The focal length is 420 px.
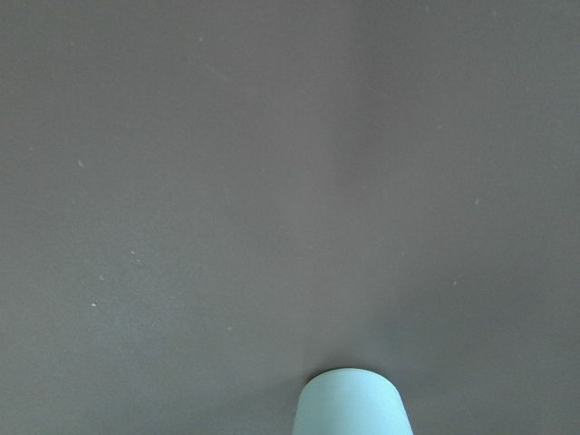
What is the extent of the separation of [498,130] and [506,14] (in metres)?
0.040

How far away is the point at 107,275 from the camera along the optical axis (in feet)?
0.684

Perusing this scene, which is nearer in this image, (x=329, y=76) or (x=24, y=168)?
(x=329, y=76)

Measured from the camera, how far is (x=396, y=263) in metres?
0.196

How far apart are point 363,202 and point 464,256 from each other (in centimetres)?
5.5

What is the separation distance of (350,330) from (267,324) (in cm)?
4.3

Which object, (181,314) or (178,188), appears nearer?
(178,188)

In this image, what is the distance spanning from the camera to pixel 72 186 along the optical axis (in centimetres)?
18.3

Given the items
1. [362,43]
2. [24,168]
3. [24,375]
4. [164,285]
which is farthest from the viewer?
[24,375]

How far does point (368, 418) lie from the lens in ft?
0.667

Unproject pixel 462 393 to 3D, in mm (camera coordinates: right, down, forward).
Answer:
(99, 100, 242)

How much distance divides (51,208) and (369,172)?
142 mm

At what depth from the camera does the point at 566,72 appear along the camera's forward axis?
148mm

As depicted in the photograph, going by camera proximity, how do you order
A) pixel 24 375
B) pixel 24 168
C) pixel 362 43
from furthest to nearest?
1. pixel 24 375
2. pixel 24 168
3. pixel 362 43

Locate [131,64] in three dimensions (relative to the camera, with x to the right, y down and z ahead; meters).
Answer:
(-0.058, -0.057, 0.155)

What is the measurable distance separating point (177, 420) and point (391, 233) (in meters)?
0.188

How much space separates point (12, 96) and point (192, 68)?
0.241ft

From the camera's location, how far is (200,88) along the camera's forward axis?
0.518 ft

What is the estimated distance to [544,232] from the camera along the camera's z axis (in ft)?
0.599

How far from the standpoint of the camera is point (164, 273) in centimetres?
20.6

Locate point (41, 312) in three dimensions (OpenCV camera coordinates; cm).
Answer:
(-13.3, 4.9, 22.5)

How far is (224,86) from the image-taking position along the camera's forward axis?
6.19 inches
